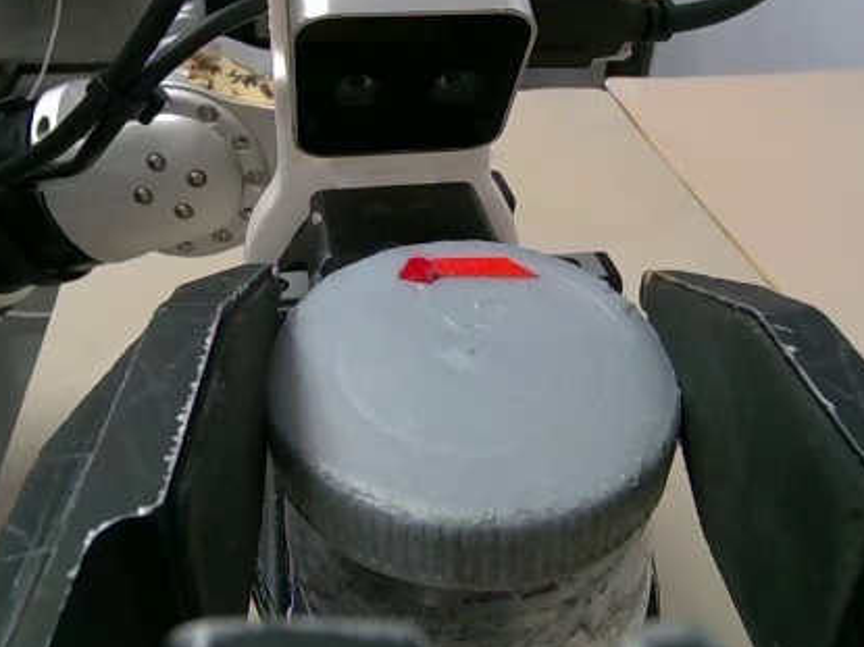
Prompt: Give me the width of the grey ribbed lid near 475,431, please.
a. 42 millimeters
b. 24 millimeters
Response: a. 42 millimeters

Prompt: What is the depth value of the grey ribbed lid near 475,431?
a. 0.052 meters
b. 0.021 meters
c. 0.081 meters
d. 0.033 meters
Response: c. 0.081 meters

